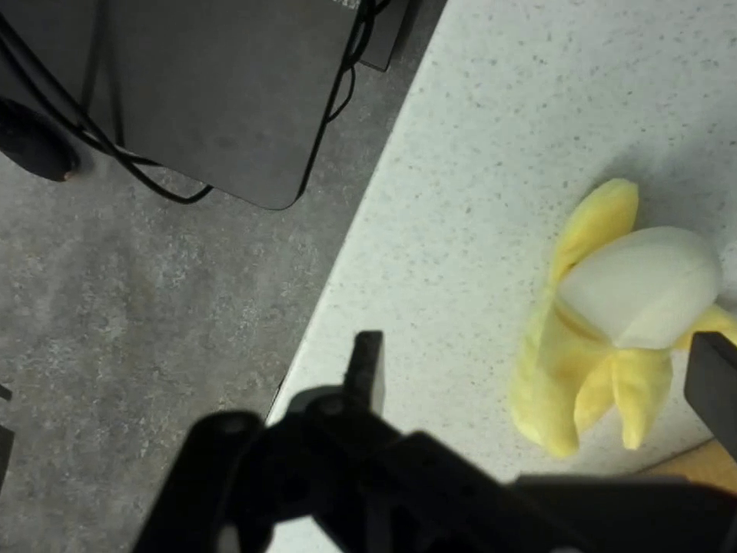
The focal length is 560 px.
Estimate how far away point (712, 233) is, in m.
0.262
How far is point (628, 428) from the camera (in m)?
0.236
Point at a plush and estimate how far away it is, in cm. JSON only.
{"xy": [635, 279], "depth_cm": 22.4}
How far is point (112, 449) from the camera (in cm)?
165.3
